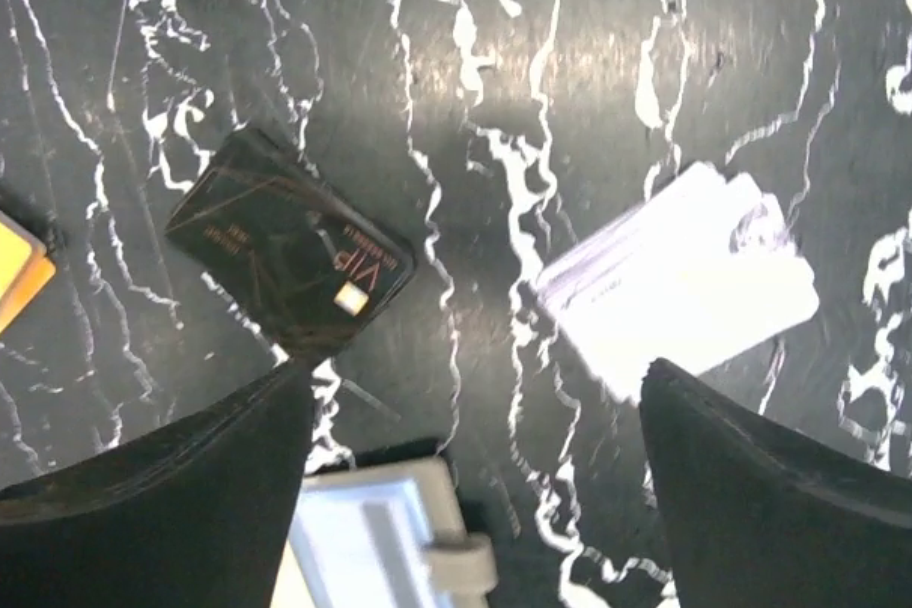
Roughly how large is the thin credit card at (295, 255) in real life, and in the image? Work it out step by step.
Physical size ≈ 8.7 cm
Edges: (202, 175), (371, 319)
Size in the image = √((371 − 202)² + (319 − 175)²) = 222 px
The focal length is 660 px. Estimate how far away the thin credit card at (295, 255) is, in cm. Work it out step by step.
Depth = focal length × physical size ÷ size in the image = 660 × 8.7 ÷ 222 = 25.9 cm
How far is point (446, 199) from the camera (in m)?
0.267
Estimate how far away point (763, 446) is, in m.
0.094
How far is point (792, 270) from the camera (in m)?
0.260
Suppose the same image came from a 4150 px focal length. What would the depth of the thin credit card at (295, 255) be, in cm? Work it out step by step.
Depth = focal length × physical size ÷ size in the image = 4150 × 8.7 ÷ 222 = 162.6 cm
